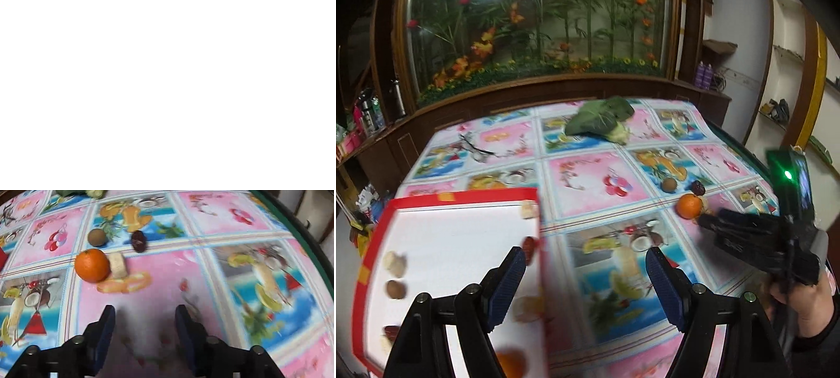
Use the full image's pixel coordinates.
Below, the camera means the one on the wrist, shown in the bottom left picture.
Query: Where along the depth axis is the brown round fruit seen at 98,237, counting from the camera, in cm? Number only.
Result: 17.2
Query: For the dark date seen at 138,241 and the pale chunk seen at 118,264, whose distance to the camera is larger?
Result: dark date
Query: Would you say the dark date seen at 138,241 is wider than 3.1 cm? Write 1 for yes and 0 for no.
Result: 0
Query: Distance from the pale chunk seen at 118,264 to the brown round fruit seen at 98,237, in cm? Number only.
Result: 5.5
